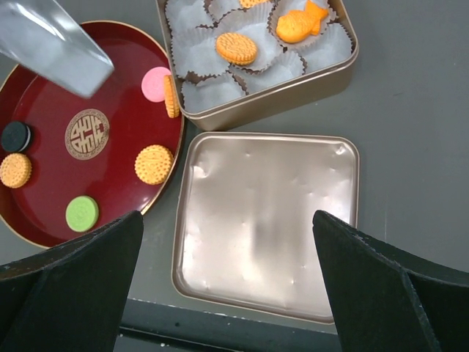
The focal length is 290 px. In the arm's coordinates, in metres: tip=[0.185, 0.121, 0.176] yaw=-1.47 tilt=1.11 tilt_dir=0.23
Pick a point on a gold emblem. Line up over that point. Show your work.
Gold emblem: at (86, 133)
Where the gripper would land: (268, 230)
Error right in the image ≈ -0.241 m
Error up in the image ≈ 0.128 m
Image right, in the arm's axes = (cos(yaw), sin(yaw)) = (cos(-1.47), sin(-1.47)) = (0.101, -0.995)
Image up, in the arm's axes = (-sin(yaw), cos(yaw)) = (0.995, 0.101)
Move = error right × image right + error up × image up = -0.241 × (0.101, -0.995) + 0.128 × (0.995, 0.101) = (0.103, 0.253) m
Goal = tip + move = (0.185, 0.121) + (0.103, 0.253) = (0.288, 0.374) m
Length of the move = √(0.103² + 0.253²) = 0.273 m
Lined up before moving (within 0.02 m)? 0.273 ≥ 0.02, so no
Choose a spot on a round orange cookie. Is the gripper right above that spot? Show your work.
Round orange cookie: at (237, 48)
Where the gripper would land: (268, 230)
Error right in the image ≈ -0.028 m
Error up in the image ≈ 0.204 m
Image right, in the arm's axes = (cos(yaw), sin(yaw)) = (cos(-1.47), sin(-1.47)) = (0.101, -0.995)
Image up, in the arm's axes = (-sin(yaw), cos(yaw)) = (0.995, 0.101)
Move = error right × image right + error up × image up = -0.028 × (0.101, -0.995) + 0.204 × (0.995, 0.101) = (0.200, 0.048) m
Goal = tip + move = (0.185, 0.121) + (0.200, 0.048) = (0.385, 0.169) m
Length of the move = √(0.200² + 0.048²) = 0.206 m
Lined up (within 0.02 m)? 0.206 ≥ 0.02, so no
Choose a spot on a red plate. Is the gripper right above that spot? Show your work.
Red plate: at (100, 172)
Where the gripper would land: (268, 230)
Error right in the image ≈ -0.215 m
Error up in the image ≈ 0.073 m
Image right, in the arm's axes = (cos(yaw), sin(yaw)) = (cos(-1.47), sin(-1.47)) = (0.101, -0.995)
Image up, in the arm's axes = (-sin(yaw), cos(yaw)) = (0.995, 0.101)
Move = error right × image right + error up × image up = -0.215 × (0.101, -0.995) + 0.073 × (0.995, 0.101) = (0.051, 0.221) m
Goal = tip + move = (0.185, 0.121) + (0.051, 0.221) = (0.236, 0.342) m
Length of the move = √(0.051² + 0.221²) = 0.227 m
Lined up (within 0.02 m)? 0.227 ≥ 0.02, so no
